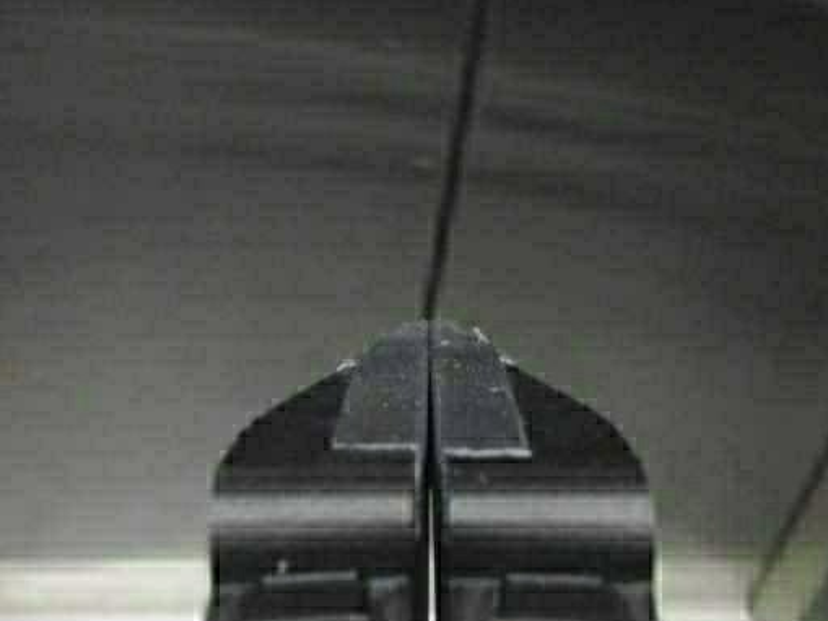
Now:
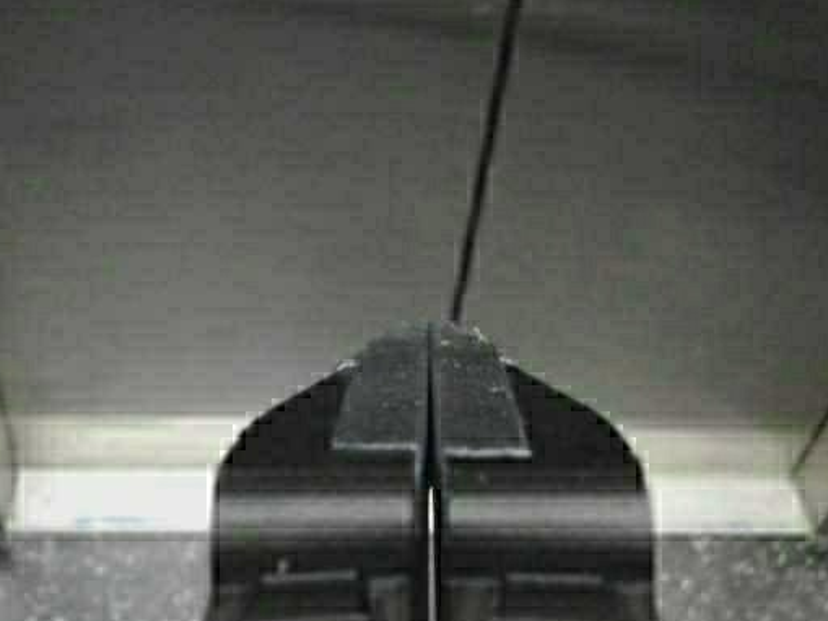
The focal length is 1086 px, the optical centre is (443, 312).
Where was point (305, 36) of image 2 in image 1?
[253, 176]
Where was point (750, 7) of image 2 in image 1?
[686, 147]
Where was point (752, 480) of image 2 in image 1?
[710, 611]
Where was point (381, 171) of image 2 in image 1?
[329, 306]
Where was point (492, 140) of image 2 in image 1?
[439, 275]
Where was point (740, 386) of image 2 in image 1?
[694, 515]
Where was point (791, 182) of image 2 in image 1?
[734, 313]
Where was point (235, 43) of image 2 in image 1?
[183, 183]
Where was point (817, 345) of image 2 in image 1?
[768, 473]
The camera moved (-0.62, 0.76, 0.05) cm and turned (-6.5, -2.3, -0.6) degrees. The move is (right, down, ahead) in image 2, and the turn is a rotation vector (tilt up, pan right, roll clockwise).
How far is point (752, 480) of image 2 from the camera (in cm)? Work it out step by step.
In image 1: (710, 611)
Lens distortion: small
Corrected for the turn = (710, 611) rotated by (6.5, 2.3, 0.6) degrees = (747, 487)
Disparity in y = 487 − 480 = 7 px, too small to triangulate
Depth by eye ≈ 116.1 cm
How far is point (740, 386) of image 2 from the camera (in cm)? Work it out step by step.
In image 1: (694, 515)
Lens distortion: small
Corrected for the turn = (694, 515) rotated by (6.5, 2.3, 0.6) degrees = (735, 394)
Disparity in y = 394 − 386 = 8 px, too small to triangulate
Depth by eye ≈ 103.8 cm
